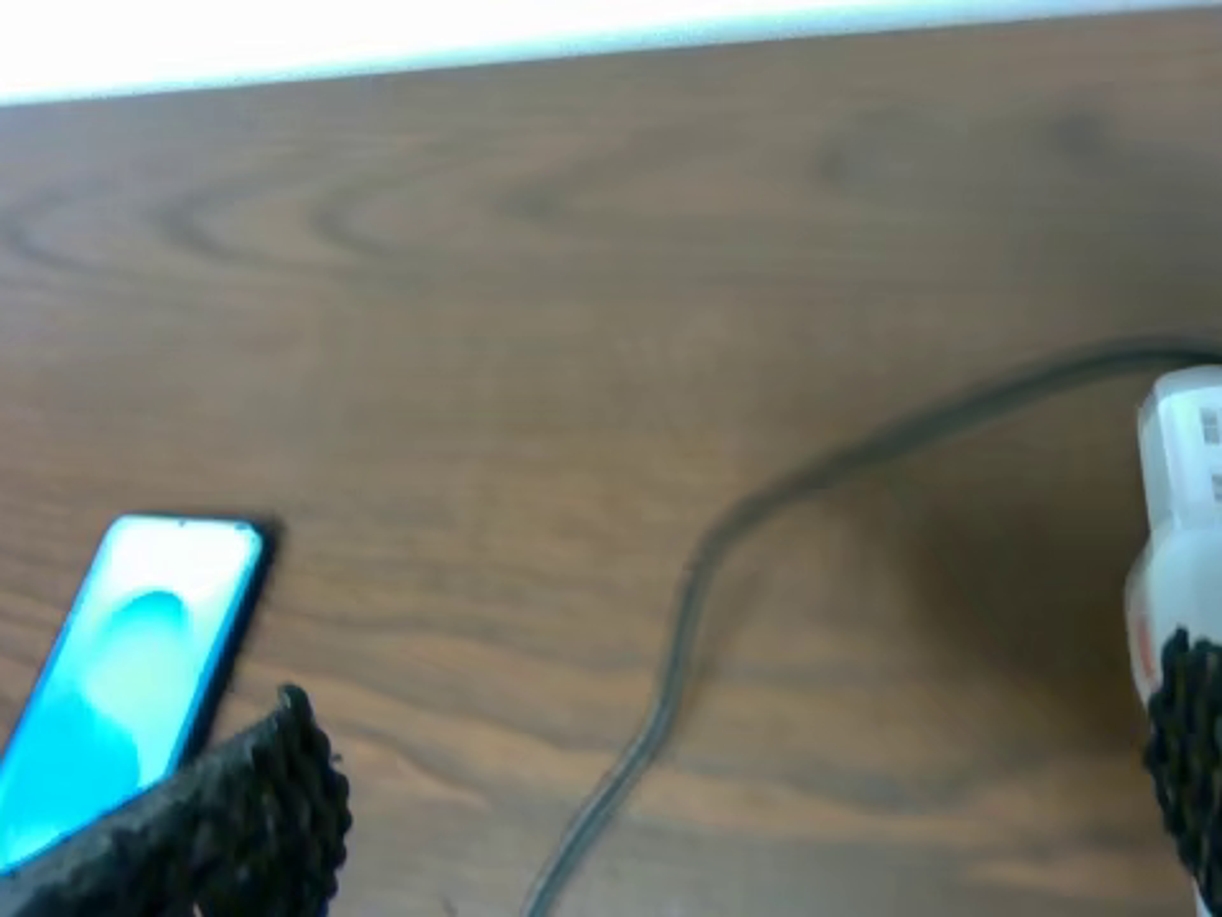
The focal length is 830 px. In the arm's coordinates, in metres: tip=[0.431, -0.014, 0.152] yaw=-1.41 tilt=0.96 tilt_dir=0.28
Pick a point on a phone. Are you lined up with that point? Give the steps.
Phone: at (115, 722)
Spot straight below the gripper: (815, 860)
Error right in the picture ≈ -0.236 m
Error up in the picture ≈ 0.042 m
Picture right, in the arm's axes = (cos(yaw), sin(yaw)) = (cos(-1.41), sin(-1.41)) = (0.160, -0.987)
Picture up, in the arm's axes = (-sin(yaw), cos(yaw)) = (0.987, 0.160)
Move = error right × picture right + error up × picture up = -0.236 × (0.160, -0.987) + 0.042 × (0.987, 0.160) = (0.004, 0.240) m
New position = tip + move = (0.431, -0.014) + (0.004, 0.240) = (0.435, 0.226) m
Distance to move = √(0.004² + 0.240²) = 0.240 m
Lined up (within 0.02 m)? 0.240 ≥ 0.02, so no
